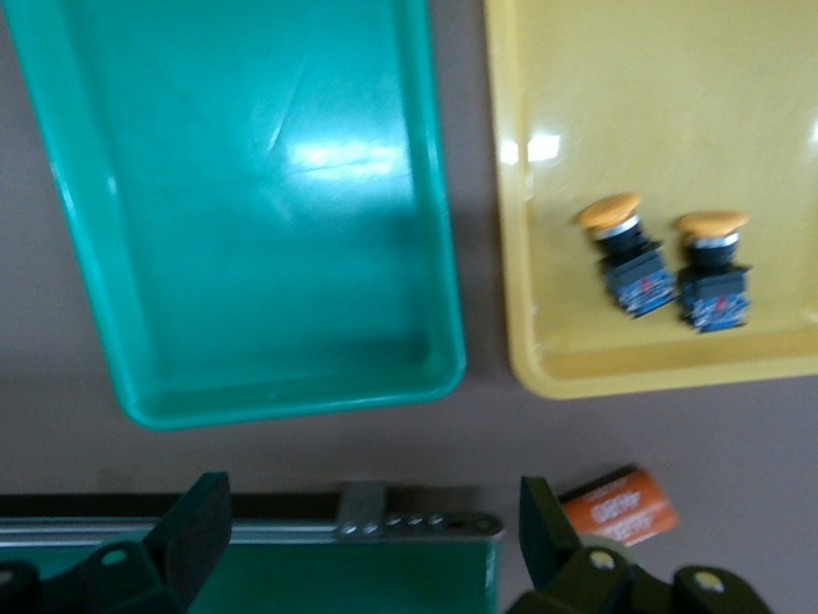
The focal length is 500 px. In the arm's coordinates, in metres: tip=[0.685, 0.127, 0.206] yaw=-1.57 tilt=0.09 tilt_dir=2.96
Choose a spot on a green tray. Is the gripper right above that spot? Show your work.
Green tray: at (243, 147)
Going straight down, the gripper lands at: (398, 334)
Offset right in the picture ≈ -0.102 m
Offset up in the picture ≈ 0.133 m
Picture right, in the arm's axes = (cos(yaw), sin(yaw)) = (cos(-1.57), sin(-1.57)) = (0.001, -1.000)
Picture up, in the arm's axes = (-sin(yaw), cos(yaw)) = (1.000, 0.001)
Move = offset right × picture right + offset up × picture up = -0.102 × (0.001, -1.000) + 0.133 × (1.000, 0.001) = (0.133, 0.102) m
Target = tip + move = (0.685, 0.127) + (0.133, 0.102) = (0.818, 0.229) m
Length of the move = √(0.133² + 0.102²) = 0.168 m
Lined up (within 0.02 m)? 0.168 ≥ 0.02, so no
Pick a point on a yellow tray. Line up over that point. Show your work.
Yellow tray: at (678, 102)
Going straight down, the gripper lands at: (398, 334)
Offset right in the picture ≈ 0.188 m
Offset up in the picture ≈ 0.158 m
Picture right, in the arm's axes = (cos(yaw), sin(yaw)) = (cos(-1.57), sin(-1.57)) = (0.001, -1.000)
Picture up, in the arm's axes = (-sin(yaw), cos(yaw)) = (1.000, 0.001)
Move = offset right × picture right + offset up × picture up = 0.188 × (0.001, -1.000) + 0.158 × (1.000, 0.001) = (0.158, -0.188) m
Target = tip + move = (0.685, 0.127) + (0.158, -0.188) = (0.843, -0.061) m
Length of the move = √(0.158² + (-0.188)²) = 0.246 m
Already lined up (within 0.02 m)? 0.246 ≥ 0.02, so no
